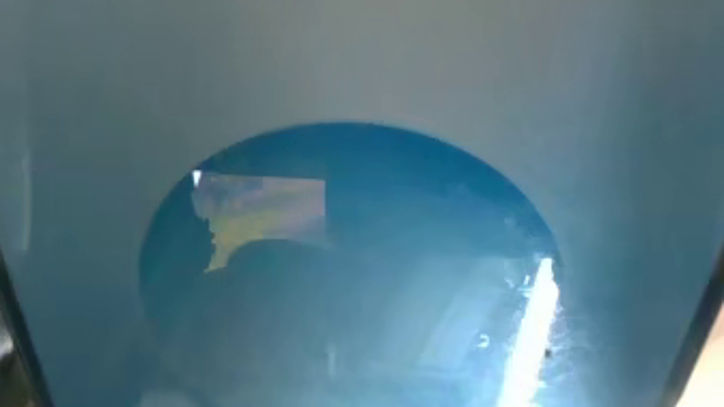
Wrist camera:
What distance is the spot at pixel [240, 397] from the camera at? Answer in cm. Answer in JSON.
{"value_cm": 8.1}

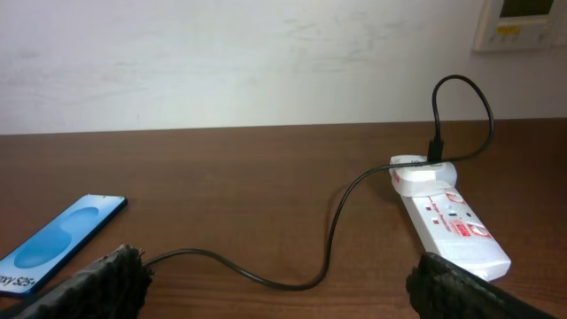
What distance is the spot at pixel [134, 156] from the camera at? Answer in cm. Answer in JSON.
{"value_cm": 53.5}

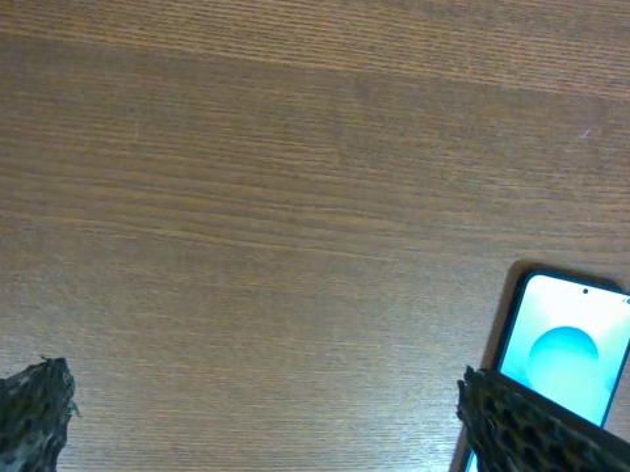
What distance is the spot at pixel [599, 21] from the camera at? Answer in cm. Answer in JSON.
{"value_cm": 26.4}

